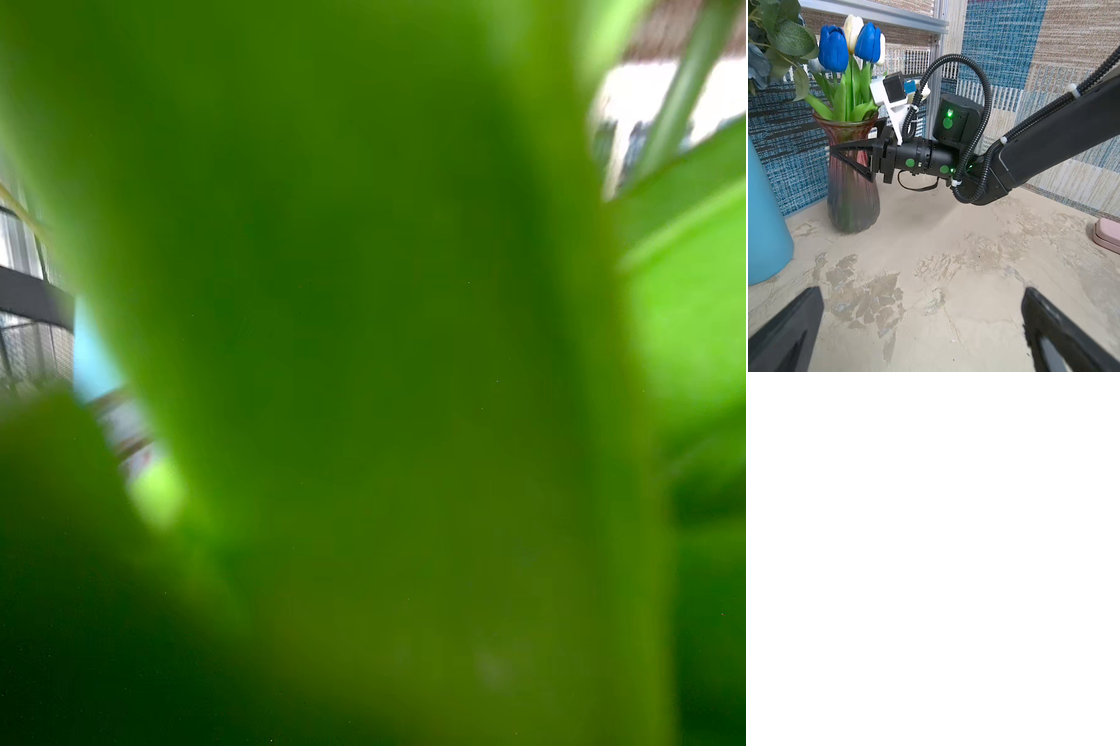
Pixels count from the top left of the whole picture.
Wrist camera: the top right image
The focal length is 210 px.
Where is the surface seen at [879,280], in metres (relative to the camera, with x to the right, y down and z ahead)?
(-0.092, 0.148, 0.347)

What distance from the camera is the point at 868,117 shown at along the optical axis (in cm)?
31.2

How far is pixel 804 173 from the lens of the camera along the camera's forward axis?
0.477 m

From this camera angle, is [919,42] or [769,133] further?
[919,42]

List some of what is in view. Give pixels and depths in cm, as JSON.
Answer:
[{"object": "dark vase", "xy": [852, 199], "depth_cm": 36.6}]

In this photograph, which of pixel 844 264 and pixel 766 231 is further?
pixel 844 264

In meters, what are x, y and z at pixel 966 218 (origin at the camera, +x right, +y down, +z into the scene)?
(0.074, 0.071, 0.504)

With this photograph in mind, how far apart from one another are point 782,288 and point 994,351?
32.3 centimetres

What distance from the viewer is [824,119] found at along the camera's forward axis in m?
0.289

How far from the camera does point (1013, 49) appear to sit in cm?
57.6

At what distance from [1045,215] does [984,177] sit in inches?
12.91

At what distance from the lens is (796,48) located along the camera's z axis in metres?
0.229

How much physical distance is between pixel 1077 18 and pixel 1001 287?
569mm

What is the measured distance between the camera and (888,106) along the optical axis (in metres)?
0.292

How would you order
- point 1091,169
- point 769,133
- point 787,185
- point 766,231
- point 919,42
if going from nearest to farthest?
point 766,231 → point 769,133 → point 787,185 → point 1091,169 → point 919,42

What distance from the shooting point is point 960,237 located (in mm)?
451

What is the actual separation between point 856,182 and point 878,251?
131 mm

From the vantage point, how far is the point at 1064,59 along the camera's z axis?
526mm
